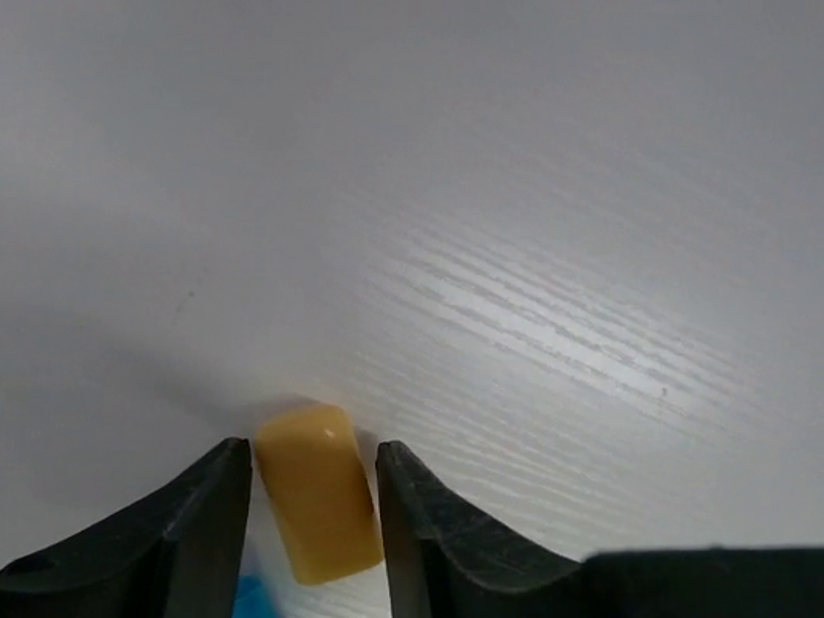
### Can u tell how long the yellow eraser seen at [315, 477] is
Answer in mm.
40 mm.

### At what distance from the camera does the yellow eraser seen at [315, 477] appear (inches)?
5.4 in.

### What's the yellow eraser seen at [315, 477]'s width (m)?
0.022 m.

